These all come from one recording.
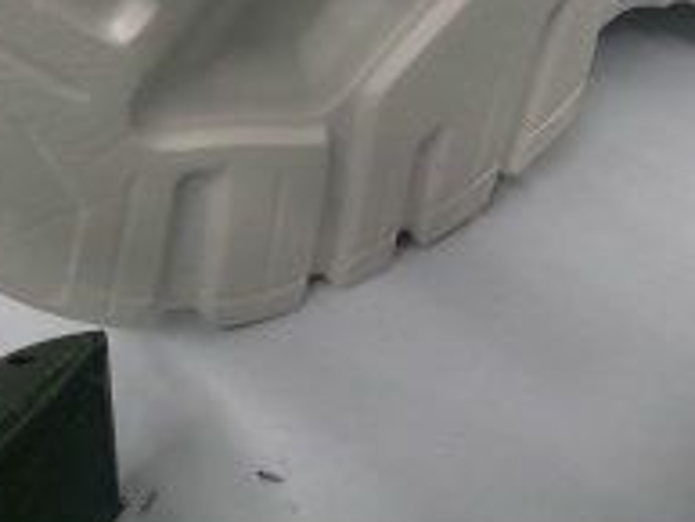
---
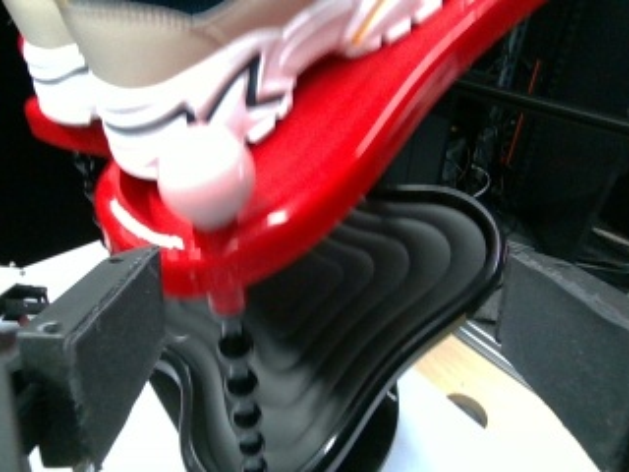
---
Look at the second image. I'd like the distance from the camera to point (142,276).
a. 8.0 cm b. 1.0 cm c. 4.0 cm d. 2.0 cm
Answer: a
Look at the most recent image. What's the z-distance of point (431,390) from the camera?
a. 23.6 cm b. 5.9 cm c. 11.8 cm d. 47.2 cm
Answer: d
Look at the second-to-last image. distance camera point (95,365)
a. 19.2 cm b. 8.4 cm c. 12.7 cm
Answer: b
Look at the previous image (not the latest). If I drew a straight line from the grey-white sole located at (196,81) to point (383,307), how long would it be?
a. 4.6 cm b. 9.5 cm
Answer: a
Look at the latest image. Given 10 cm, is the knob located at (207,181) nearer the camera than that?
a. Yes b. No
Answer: b
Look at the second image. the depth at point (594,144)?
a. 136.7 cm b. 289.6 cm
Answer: a
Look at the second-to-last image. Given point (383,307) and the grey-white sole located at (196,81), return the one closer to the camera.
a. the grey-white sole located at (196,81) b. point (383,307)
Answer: a
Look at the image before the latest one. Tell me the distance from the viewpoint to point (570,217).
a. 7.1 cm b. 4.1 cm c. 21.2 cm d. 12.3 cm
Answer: d
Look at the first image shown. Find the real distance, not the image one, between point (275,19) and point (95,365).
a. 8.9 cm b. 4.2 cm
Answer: b
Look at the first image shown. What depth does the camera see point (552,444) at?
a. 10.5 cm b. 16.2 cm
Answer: a
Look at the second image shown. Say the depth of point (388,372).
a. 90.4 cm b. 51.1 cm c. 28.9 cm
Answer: c
